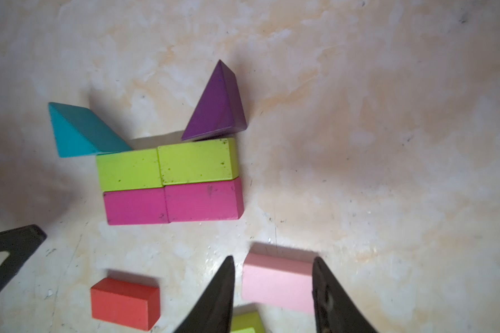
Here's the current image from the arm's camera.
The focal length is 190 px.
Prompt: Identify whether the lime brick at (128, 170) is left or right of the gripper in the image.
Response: left

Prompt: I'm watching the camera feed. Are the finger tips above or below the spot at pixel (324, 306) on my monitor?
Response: above

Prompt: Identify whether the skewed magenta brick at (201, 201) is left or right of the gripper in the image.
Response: left

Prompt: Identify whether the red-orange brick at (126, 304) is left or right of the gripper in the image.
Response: left

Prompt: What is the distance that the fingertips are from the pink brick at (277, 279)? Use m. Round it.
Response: about 0.06 metres

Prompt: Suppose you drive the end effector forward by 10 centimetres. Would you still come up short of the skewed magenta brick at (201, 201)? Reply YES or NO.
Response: NO

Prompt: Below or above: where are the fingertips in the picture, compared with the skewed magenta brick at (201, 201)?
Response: below

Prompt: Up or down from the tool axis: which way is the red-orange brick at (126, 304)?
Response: down

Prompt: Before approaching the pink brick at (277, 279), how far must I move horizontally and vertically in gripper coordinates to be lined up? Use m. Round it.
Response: 0.01 metres right and 0.05 metres down

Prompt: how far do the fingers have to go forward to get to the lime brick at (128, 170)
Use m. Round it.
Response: about 0.07 metres

